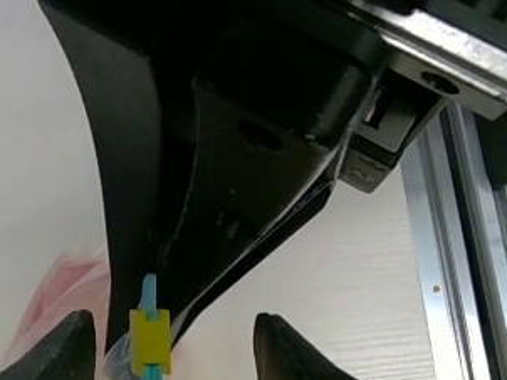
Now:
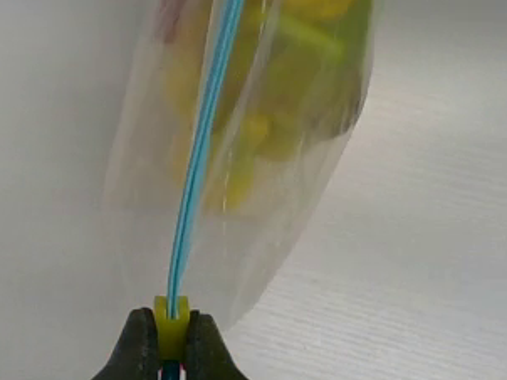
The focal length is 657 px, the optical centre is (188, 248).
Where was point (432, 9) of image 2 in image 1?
hidden
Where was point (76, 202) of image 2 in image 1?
out of view
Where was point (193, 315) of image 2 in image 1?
on the gripper
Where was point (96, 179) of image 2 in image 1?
out of view
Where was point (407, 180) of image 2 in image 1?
hidden
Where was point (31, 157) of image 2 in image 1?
out of view
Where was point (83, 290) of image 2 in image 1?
out of view
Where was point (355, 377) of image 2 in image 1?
out of view
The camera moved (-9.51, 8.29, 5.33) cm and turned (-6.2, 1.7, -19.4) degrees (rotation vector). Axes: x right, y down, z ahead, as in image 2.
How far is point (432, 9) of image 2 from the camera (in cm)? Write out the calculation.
Match in image 1: hidden, so can't triangulate
Depth ≈ 38.2 cm
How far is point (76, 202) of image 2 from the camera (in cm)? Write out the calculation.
Match in image 1: out of view, so can't triangulate
Depth ≈ 36.2 cm
